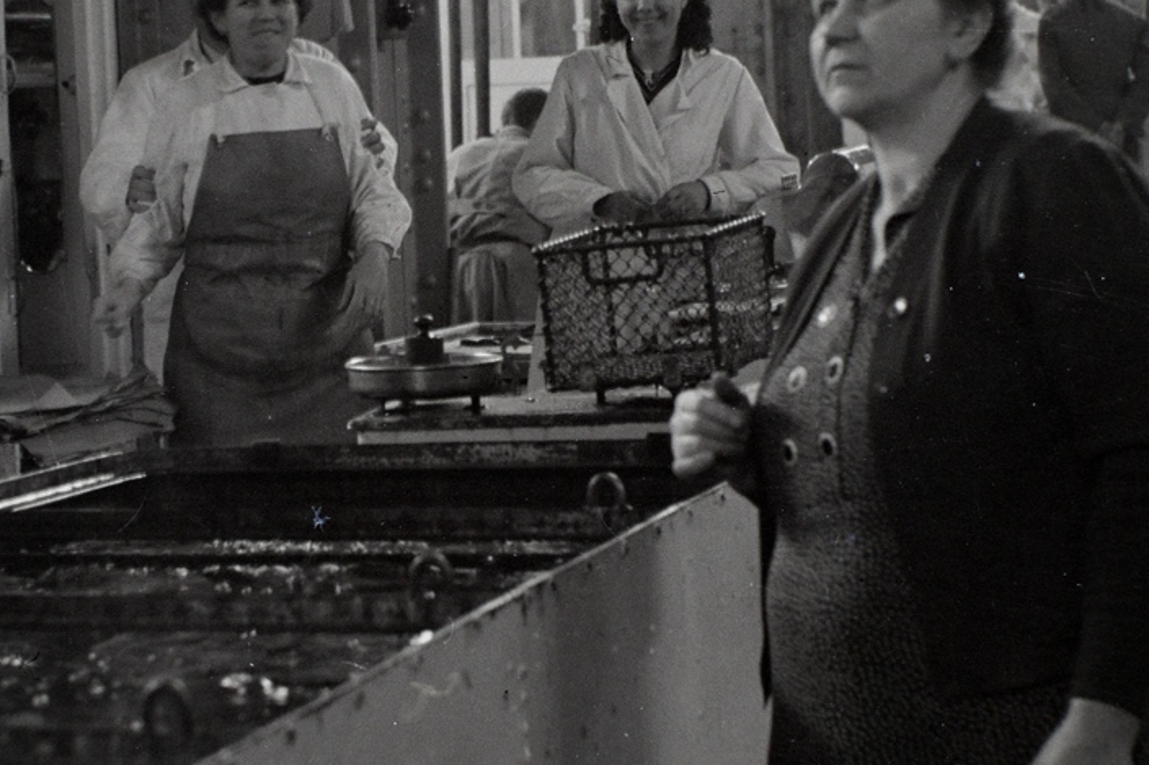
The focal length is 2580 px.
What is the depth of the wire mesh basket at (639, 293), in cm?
422.7
